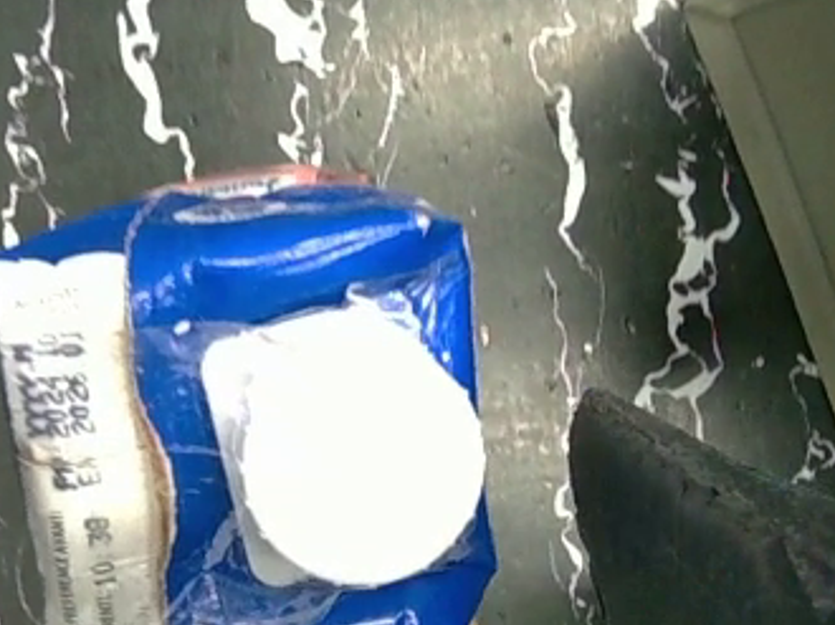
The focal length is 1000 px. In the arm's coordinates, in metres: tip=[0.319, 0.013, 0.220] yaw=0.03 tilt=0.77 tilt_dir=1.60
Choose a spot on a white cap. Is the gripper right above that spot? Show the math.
White cap: pixel (347, 441)
Spot straight below the gripper: (270, 398)
Gap right in the image ≈ 0.010 m
Gap up in the image ≈ 0.004 m
Image right, in the arm's axes = (cos(yaw), sin(yaw)) = (cos(0.03), sin(0.03)) = (1.000, 0.030)
Image up, in the arm's axes = (-sin(yaw), cos(yaw)) = (-0.030, 1.000)
Move = gap right * image right + gap up * image up = 0.010 * (1.000, 0.030) + 0.004 * (-0.030, 1.000) = (0.010, 0.004) m
Goal = tip + move = (0.319, 0.013) + (0.010, 0.004) = (0.329, 0.017) m
Distance to move = sqrt(0.010^2 + 0.004^2) = 0.011 m
Lined up (within 0.02 m)? 0.011 < 0.02, so yes
